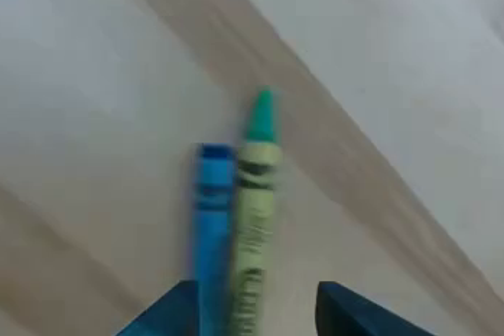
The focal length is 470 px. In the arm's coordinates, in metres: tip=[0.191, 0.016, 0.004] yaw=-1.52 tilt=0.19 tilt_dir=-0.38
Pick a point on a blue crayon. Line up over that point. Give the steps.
Blue crayon: pixel (215, 155)
Spot straight below the gripper: (265, 291)
Error right in the picture ≈ -0.012 m
Error up in the picture ≈ 0.035 m
Picture right, in the arm's axes = (cos(yaw), sin(yaw)) = (cos(-1.52), sin(-1.52)) = (0.051, -0.999)
Picture up, in the arm's axes = (-sin(yaw), cos(yaw)) = (0.999, 0.051)
Move = error right · picture right + error up · picture up = -0.012 · (0.051, -0.999) + 0.035 · (0.999, 0.051) = (0.034, 0.014) m
Goal = tip + move = (0.191, 0.016) + (0.034, 0.014) = (0.225, 0.030) m
Length of the move = √(0.034² + 0.014²) = 0.037 m
Lined up to begin with (within 0.02 m)? 0.037 ≥ 0.02, so no
